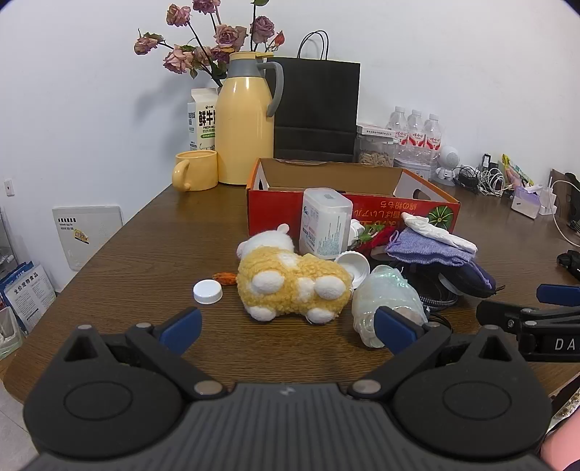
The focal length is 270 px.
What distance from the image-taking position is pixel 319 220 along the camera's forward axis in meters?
0.286

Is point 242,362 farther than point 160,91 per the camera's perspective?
No

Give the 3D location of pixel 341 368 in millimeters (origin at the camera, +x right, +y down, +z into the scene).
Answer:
(42, 100, 195)

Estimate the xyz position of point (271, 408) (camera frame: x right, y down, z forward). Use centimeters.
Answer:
(-0.4, 3.7, 5.2)

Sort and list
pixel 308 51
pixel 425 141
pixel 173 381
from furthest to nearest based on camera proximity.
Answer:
pixel 425 141, pixel 308 51, pixel 173 381

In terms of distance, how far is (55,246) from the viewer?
3.134 ft

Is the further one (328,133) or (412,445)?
(328,133)

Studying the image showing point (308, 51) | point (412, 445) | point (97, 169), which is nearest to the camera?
point (412, 445)

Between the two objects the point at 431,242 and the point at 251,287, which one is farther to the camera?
the point at 431,242

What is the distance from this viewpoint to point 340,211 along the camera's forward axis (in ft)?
0.918

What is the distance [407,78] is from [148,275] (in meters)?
0.886

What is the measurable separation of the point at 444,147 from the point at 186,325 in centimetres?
92.7

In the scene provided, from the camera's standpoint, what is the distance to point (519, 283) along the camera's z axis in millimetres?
294

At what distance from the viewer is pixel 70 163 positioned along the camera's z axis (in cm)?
79.1

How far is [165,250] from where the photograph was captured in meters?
0.339

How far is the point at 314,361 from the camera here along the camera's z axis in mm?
201

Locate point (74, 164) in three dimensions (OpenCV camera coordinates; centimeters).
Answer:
(-84.9, -31.0, 79.4)

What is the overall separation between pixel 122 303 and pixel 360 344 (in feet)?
0.780

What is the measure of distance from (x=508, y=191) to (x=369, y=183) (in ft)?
2.160

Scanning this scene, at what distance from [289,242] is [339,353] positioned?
0.417 feet

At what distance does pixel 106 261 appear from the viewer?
305 mm

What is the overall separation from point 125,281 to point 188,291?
85mm

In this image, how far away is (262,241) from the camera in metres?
0.270
